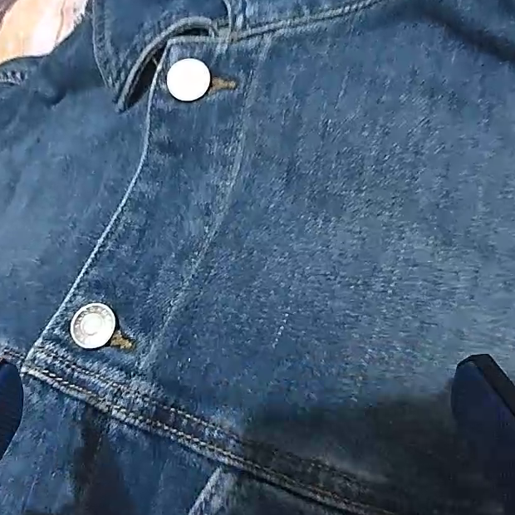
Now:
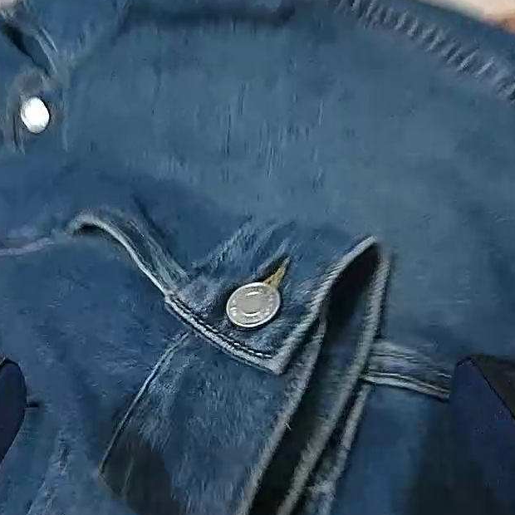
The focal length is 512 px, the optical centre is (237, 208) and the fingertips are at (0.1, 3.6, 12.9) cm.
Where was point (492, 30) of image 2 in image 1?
out of view
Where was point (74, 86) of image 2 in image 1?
[276, 66]
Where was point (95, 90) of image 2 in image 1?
[318, 87]
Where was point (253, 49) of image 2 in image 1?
out of view
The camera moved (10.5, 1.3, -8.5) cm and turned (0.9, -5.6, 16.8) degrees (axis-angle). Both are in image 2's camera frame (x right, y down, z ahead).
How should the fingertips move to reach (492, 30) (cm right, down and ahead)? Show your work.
Same point in image 1: out of view, so can't triangulate
Estimated depth ≈ 17.8 cm
Right of the camera ≈ 10.3 cm
Down from the camera ≈ -7.2 cm
From the fingertips = (right, down, depth) − fingertips = (10.3, -7.2, 17.8) − (0.1, 3.6, 12.9) = (10.2, -10.8, 4.9) cm
Is that point where the fingertips would close? no
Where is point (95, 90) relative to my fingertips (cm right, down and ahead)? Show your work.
Same point in image 1: (318, 87)
Lens distortion: small
Corrected for the turn = (318, 87) rotated by (-0.9, 5.6, -16.8) degrees = (331, 68)
Shift in x = 331 − 95 = 236 px
Pixels from centre = 331 − 237 = 94 px
Depth = (focal length × move right − pixels from centre × move ahead) ÷ shift = (512 × 10.5 − 94 × (-8.5)) ÷ 236 = (5376 − (-799)) ÷ 236 = 6175 ÷ 236 = 26.2 cm
Right of the camera ≈ -7.6 cm
Down from the camera ≈ -6.3 cm
From the fingertips = (right, down, depth) − fingertips = (-7.6, -6.3, 26.2) − (0.1, 3.6, 12.9) = (-7.7, -9.9, 13.3) cm
Is that point where the fingertips would close? no
